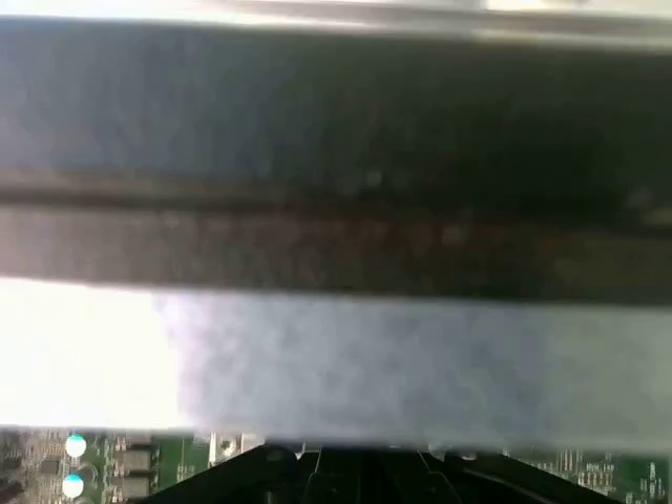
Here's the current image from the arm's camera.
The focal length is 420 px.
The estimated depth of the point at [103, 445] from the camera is 16.4 cm.
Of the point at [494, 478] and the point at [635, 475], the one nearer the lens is the point at [494, 478].
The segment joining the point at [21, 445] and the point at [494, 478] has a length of 17.7 cm.
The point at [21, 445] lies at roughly 16.4 cm from the camera.
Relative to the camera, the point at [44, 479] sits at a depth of 16.4 cm.
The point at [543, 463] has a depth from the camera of 16.8 cm.
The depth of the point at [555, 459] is 16.8 cm.
